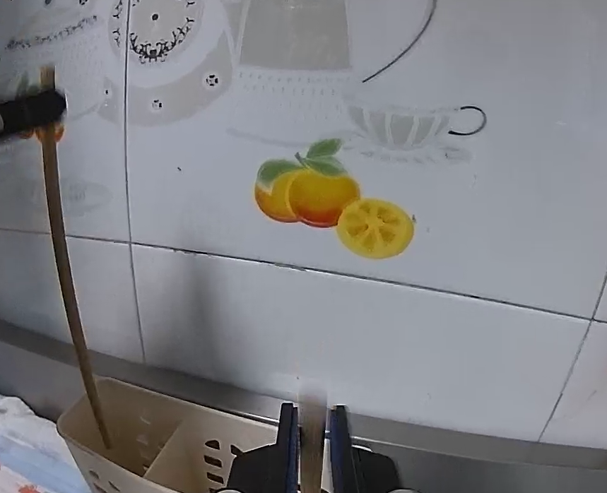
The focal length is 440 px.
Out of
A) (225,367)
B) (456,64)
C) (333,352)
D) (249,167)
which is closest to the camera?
(456,64)

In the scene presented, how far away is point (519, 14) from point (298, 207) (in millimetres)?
180

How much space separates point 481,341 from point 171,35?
11.22 inches

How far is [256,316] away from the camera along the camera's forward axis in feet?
0.993

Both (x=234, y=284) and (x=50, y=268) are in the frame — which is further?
(x=50, y=268)

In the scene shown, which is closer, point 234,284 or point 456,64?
point 456,64

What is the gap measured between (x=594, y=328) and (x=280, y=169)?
23.1 cm

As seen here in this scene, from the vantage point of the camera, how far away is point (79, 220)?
316mm

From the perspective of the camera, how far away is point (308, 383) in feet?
1.019

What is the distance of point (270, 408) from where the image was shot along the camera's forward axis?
30.9cm

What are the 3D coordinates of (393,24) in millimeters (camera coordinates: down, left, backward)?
(-127, -50, -220)

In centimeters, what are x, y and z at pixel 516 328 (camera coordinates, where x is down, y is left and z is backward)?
(5.0, -14.0, -25.7)

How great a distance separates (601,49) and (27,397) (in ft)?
1.869

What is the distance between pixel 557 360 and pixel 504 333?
0.153ft

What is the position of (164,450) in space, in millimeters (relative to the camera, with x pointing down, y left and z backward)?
(125, 88, -241)

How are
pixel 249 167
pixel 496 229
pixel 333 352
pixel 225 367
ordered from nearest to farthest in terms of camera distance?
pixel 496 229
pixel 249 167
pixel 333 352
pixel 225 367

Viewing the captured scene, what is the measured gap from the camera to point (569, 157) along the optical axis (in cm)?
21.7

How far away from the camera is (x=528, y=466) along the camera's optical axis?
26.1cm

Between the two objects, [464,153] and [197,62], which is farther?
[197,62]

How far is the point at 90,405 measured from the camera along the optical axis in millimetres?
251

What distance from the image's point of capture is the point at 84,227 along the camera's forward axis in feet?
1.040

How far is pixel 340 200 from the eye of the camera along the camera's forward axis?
0.262 metres

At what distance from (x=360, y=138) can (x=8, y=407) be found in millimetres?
436
